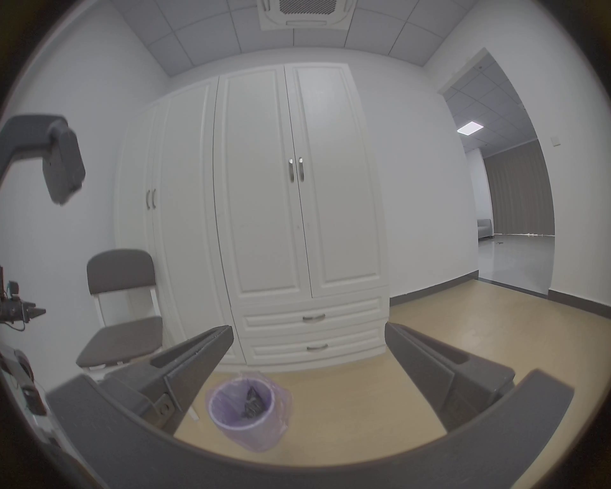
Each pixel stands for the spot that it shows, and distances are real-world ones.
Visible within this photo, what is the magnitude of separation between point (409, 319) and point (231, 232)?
136.5cm

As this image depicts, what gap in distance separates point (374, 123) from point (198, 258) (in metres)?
1.73

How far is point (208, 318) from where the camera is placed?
73.5cm

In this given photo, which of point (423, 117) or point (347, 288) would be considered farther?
point (423, 117)

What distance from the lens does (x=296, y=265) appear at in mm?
742

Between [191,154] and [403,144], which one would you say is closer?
[191,154]

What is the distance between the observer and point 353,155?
0.72 metres

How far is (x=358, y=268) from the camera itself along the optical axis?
0.76m

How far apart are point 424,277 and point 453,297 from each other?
1.194ft

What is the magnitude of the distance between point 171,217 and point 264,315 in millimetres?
684

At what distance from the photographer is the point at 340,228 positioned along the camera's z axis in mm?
741

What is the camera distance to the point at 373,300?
2.537ft

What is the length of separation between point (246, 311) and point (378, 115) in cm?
188.7

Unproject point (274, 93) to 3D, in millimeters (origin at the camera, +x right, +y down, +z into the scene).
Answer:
(-166, -794, 669)

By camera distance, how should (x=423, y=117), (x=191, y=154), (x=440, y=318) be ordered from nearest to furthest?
(x=191, y=154) → (x=440, y=318) → (x=423, y=117)

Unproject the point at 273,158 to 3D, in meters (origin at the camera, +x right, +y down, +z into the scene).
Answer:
(-0.148, -0.400, 0.700)

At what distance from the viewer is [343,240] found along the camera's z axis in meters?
0.75

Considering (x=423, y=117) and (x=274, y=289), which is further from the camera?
(x=423, y=117)

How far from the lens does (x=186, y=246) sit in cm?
70.3

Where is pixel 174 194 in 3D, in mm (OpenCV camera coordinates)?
(-667, -259, 680)

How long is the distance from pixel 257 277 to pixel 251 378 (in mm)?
427

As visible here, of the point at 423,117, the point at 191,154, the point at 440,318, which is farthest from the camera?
the point at 423,117

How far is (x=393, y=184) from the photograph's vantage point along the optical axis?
1.29m
